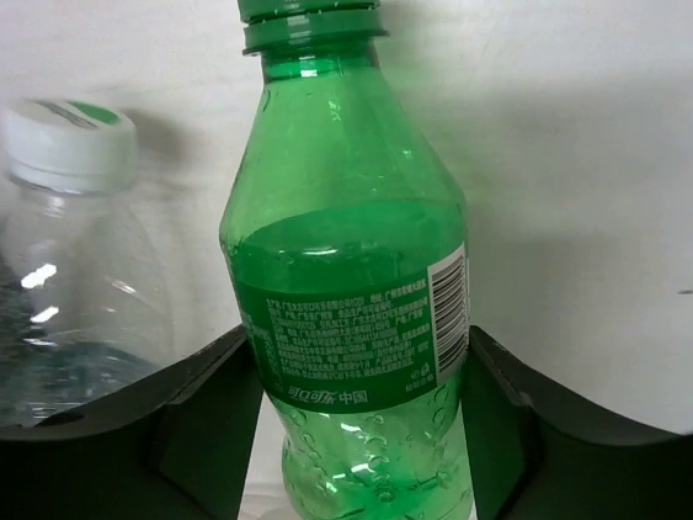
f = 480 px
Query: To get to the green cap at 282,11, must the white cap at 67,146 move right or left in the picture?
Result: Right.
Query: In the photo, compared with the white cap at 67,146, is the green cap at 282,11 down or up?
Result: Up.
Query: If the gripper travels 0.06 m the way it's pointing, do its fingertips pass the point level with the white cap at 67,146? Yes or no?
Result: Yes.
